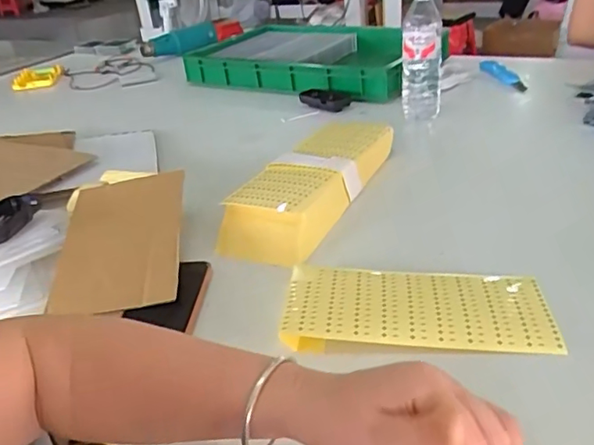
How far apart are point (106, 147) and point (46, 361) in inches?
29.37

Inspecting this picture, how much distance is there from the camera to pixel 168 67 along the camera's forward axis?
1446 mm

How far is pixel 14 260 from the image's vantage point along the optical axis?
0.632 metres

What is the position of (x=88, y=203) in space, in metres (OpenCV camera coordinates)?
(-0.268, -0.025, 0.709)

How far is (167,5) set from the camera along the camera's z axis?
7.735ft

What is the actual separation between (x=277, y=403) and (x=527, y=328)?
0.282 m

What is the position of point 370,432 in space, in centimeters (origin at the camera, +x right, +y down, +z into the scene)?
(3.6, 10.3, 26.6)

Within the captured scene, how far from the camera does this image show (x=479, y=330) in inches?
19.28

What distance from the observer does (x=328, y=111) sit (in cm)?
105.5

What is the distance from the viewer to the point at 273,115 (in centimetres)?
109.6

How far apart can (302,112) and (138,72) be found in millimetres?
609

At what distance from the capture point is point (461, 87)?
111.5 centimetres

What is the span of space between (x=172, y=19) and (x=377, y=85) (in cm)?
183.1

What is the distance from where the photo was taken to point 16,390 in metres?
0.316

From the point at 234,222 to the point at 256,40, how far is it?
861mm

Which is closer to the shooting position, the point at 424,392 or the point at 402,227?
the point at 424,392

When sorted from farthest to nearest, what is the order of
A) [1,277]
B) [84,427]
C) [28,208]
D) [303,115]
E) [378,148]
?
[303,115] > [378,148] > [28,208] > [1,277] > [84,427]

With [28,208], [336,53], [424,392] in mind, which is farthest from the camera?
[336,53]

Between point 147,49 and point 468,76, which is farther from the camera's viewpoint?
point 147,49

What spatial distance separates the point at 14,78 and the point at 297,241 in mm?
1163

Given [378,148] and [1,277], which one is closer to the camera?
[1,277]

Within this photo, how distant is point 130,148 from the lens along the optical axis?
40.85 inches

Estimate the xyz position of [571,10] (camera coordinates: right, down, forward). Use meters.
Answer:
(0.651, -0.503, 1.298)
